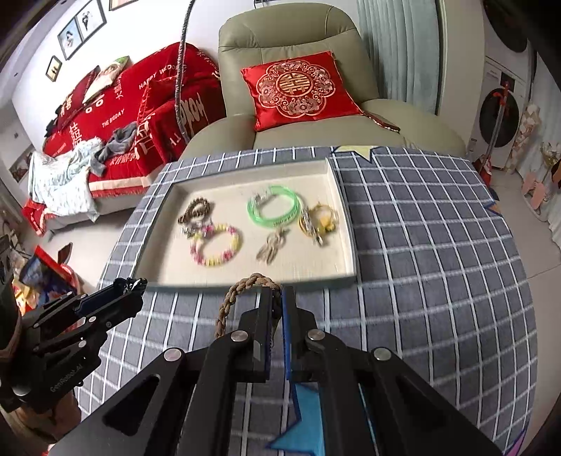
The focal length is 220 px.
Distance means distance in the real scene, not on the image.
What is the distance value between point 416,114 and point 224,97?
0.889 meters

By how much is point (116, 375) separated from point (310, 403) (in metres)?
0.272

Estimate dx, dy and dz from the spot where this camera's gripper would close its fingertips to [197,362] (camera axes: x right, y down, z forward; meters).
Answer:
(-0.030, 0.009, -0.062)

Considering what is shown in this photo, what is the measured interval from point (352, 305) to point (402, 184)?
0.755ft

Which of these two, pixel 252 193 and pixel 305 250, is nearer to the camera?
pixel 305 250

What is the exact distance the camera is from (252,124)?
796mm

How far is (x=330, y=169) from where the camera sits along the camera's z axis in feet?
1.038

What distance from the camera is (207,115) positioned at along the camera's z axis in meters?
1.054

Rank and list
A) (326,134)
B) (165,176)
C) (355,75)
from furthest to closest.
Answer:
(355,75) → (326,134) → (165,176)

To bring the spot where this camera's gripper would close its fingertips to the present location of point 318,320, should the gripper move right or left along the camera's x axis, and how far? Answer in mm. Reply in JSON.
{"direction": "right", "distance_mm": 46}

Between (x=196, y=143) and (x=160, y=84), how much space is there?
53.3 cm

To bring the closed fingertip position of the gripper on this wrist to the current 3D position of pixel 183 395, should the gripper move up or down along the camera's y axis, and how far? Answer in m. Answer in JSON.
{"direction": "down", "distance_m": 0.019}

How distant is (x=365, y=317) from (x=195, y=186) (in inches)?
13.87

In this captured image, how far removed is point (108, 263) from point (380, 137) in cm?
76.9

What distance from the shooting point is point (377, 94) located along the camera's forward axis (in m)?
0.813

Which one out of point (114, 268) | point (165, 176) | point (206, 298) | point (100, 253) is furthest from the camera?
point (100, 253)

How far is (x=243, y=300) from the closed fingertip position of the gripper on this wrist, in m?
0.130

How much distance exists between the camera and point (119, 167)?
891 millimetres

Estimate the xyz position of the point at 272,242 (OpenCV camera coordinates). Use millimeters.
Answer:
(-3, 3, 285)

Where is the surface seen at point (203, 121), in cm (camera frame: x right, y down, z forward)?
(-39.4, -65.2, 101.5)

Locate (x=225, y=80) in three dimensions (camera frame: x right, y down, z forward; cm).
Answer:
(-24.2, -79.3, 84.0)

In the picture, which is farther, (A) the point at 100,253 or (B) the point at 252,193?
(A) the point at 100,253

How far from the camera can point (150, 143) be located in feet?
2.451

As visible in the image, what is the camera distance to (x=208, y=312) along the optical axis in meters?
0.247

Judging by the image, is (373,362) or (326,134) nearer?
(373,362)

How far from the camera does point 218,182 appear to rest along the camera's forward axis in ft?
1.219

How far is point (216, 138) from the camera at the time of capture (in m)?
0.653
